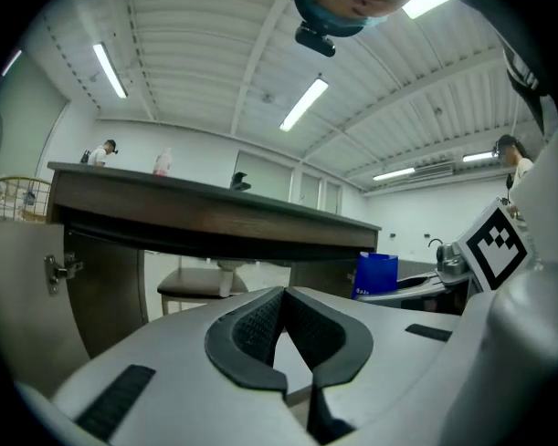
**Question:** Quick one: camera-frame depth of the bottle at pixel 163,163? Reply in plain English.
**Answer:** The photo places the bottle at pixel 163,163 at a depth of 0.38 meters.

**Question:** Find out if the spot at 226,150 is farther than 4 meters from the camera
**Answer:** No.

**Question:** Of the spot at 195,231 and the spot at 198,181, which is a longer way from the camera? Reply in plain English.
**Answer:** Measured from the camera, the farther of the spot at 195,231 and the spot at 198,181 is the spot at 198,181.

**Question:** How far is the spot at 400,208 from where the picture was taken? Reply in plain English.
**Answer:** The spot at 400,208 lies at roughly 3.49 meters from the camera.

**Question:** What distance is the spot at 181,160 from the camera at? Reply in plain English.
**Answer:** Looking through the camera, the spot at 181,160 is about 2.41 meters away.

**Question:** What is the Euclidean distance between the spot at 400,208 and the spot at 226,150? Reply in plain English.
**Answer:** The real-world distance between the spot at 400,208 and the spot at 226,150 is approximately 5.21 meters.

